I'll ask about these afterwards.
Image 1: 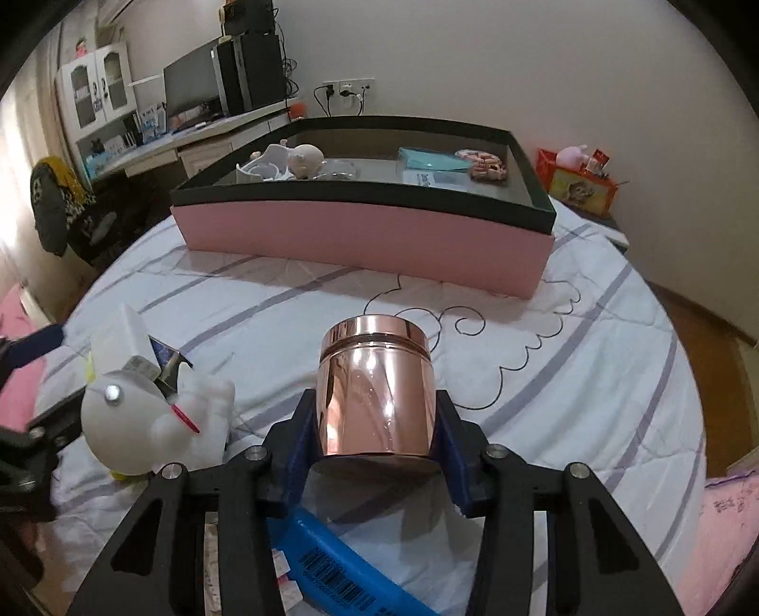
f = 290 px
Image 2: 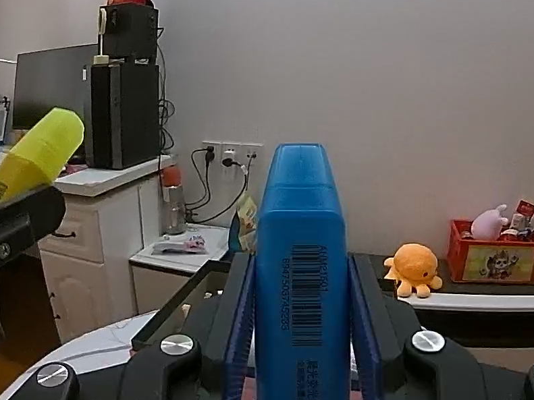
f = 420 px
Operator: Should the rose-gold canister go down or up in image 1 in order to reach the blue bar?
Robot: down
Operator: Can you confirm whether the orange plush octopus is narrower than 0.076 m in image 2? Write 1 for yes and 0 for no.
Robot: 0
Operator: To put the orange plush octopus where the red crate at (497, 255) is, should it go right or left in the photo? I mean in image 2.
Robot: right
